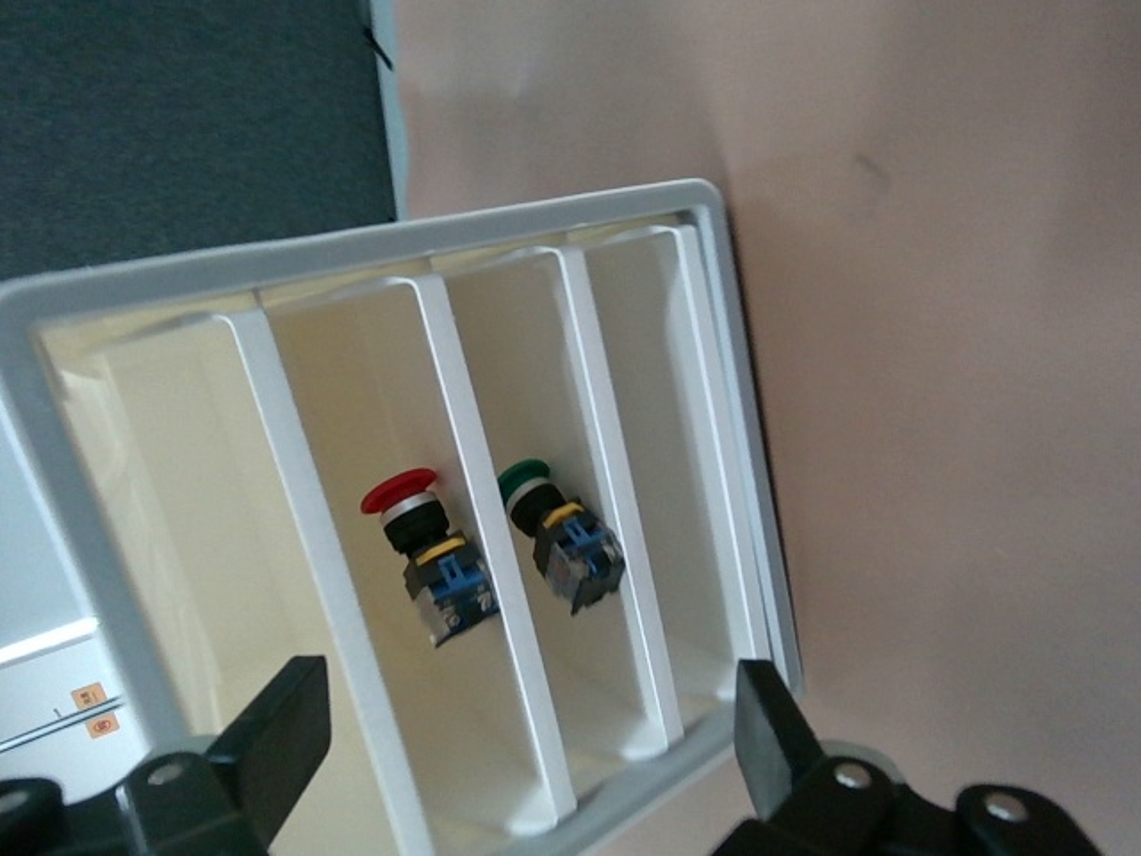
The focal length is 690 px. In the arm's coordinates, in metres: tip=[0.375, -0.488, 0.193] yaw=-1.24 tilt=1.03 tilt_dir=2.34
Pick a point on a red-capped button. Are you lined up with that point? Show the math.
Red-capped button: pixel (410, 482)
Where the gripper would land if it went straight down: (983, 459)
Gap right in the picture: about -0.173 m
Gap up in the picture: about -0.035 m
Picture right, in the arm's axes = (cos(yaw), sin(yaw)) = (cos(-1.24), sin(-1.24)) = (0.325, -0.946)
Picture up, in the arm's axes = (-sin(yaw), cos(yaw)) = (0.946, 0.325)
Move = gap right * picture right + gap up * picture up = -0.173 * (0.325, -0.946) + (-0.035) * (0.946, 0.325) = (-0.089, 0.152) m
Goal = tip + move = (0.375, -0.488) + (-0.089, 0.152) = (0.286, -0.336) m
Length of the move = sqrt((-0.089)^2 + 0.152^2) = 0.176 m
Lined up (within 0.02 m)? 0.176 >= 0.02, so no
